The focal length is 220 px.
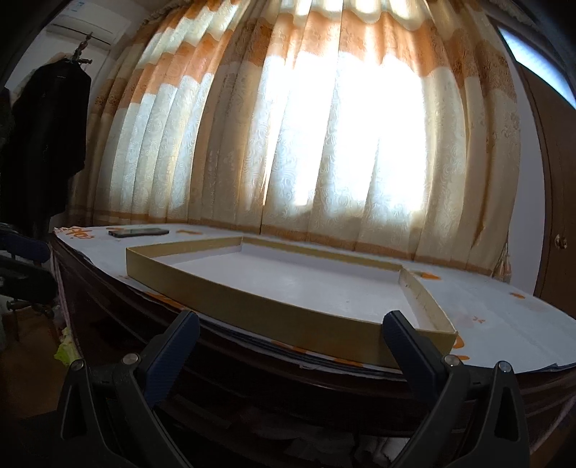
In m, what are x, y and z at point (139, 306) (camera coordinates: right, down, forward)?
(-0.126, 0.050, 0.150)

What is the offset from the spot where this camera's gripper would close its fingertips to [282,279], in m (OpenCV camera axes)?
(-0.011, 0.004, 0.149)

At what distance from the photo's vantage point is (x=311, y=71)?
59.2 cm

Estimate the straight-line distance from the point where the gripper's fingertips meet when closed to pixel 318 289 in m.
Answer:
0.13

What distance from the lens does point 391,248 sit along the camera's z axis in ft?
2.00

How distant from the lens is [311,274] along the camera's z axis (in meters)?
0.32

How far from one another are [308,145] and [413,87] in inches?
17.26

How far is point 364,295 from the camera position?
0.826 feet

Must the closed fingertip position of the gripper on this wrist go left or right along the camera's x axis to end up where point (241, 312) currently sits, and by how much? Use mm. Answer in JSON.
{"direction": "left", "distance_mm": 33}

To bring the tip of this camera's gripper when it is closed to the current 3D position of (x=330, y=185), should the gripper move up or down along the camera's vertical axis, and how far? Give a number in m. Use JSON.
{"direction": "up", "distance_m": 0.221}

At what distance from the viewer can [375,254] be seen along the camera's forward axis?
628mm

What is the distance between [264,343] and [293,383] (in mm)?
32

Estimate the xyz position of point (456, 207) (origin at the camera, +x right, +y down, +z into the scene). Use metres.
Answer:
(0.483, -0.116, 0.506)

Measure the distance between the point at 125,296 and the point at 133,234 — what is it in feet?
1.08

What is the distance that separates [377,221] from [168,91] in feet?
3.51

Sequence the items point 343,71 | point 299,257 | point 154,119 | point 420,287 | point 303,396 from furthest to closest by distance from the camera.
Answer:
point 154,119, point 343,71, point 299,257, point 420,287, point 303,396

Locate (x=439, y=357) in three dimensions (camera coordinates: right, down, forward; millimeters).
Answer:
(57, 42, 63)

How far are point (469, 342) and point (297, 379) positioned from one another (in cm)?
15.3

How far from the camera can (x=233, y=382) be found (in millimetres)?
121

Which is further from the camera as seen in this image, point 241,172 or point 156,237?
point 241,172

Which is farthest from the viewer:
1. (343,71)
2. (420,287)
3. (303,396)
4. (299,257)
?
(343,71)

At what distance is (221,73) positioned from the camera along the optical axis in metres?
0.66

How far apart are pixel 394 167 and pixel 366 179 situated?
0.09 metres

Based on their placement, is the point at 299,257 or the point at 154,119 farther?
the point at 154,119

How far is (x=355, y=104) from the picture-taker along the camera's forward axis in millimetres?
570

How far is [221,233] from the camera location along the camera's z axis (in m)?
0.65

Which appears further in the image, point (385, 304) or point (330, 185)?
point (330, 185)
